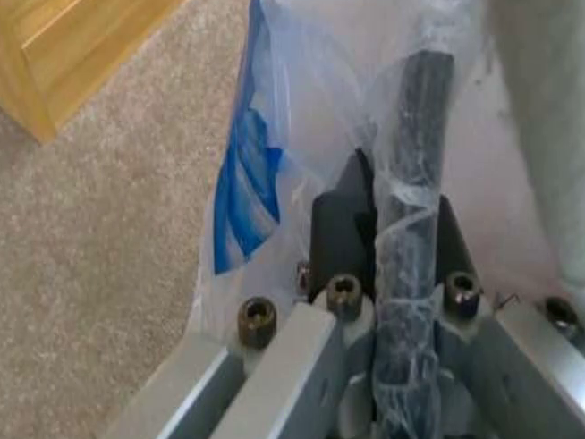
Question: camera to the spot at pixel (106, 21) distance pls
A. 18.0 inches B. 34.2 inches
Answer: A

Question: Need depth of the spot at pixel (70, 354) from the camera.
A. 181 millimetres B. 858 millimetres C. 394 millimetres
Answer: C

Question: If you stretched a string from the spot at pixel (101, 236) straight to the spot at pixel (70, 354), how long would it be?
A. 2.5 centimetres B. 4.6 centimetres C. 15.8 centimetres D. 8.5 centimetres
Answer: D

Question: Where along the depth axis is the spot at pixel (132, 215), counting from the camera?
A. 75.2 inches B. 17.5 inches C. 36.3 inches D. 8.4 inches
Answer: B

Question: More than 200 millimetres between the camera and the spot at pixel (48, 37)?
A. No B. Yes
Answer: B

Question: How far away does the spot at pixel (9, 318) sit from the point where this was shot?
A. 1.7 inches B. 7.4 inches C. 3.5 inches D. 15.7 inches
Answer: D

